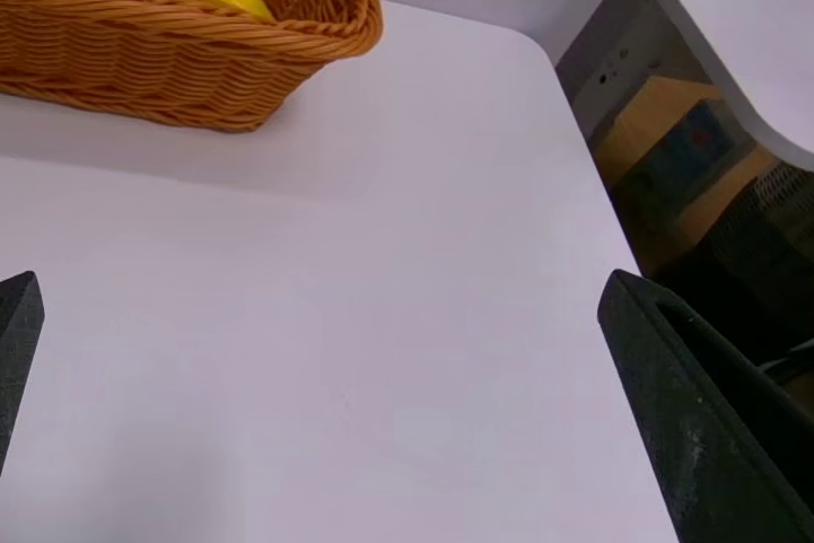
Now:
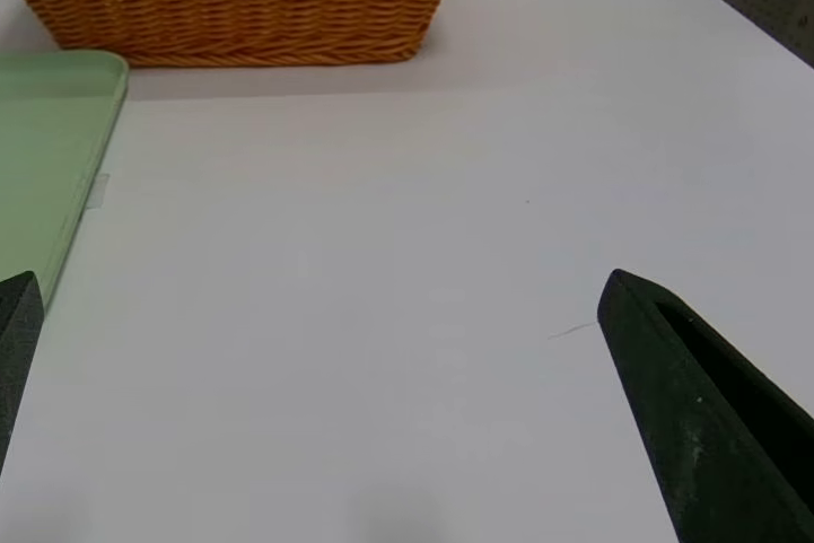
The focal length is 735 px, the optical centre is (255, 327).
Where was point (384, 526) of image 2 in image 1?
out of view
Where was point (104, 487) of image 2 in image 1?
out of view
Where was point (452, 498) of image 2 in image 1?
out of view
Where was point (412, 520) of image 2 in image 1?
out of view
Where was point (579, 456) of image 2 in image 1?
out of view
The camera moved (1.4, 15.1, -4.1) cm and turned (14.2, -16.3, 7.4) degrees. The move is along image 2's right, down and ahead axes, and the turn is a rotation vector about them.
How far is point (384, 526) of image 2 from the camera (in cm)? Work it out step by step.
Same point in image 1: out of view, so can't triangulate
Depth ≈ 20.9 cm
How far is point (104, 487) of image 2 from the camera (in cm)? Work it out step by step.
Same point in image 1: out of view, so can't triangulate
Depth ≈ 22.4 cm
